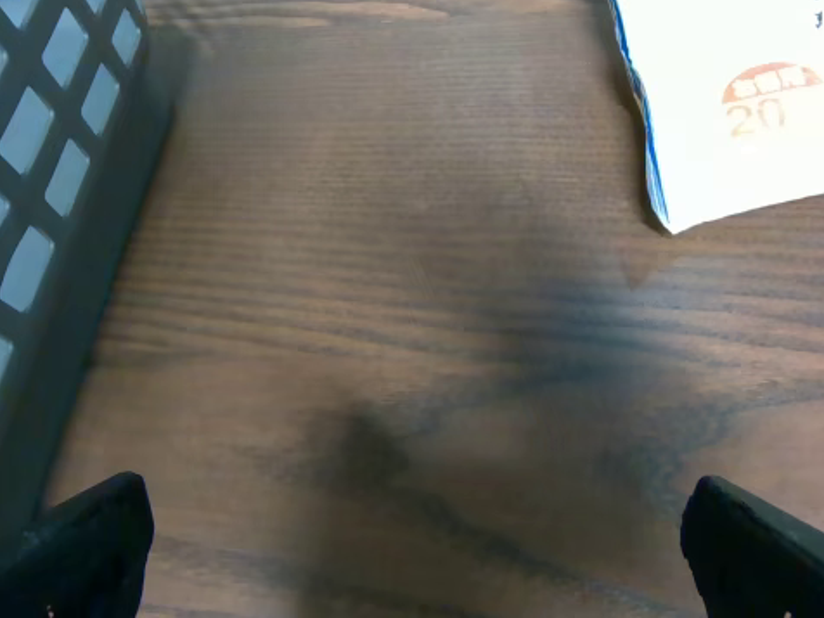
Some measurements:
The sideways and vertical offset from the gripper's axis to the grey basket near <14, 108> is 11.5 cm left and 5.3 cm up.
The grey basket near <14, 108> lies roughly 16.1 cm from the fingertips.
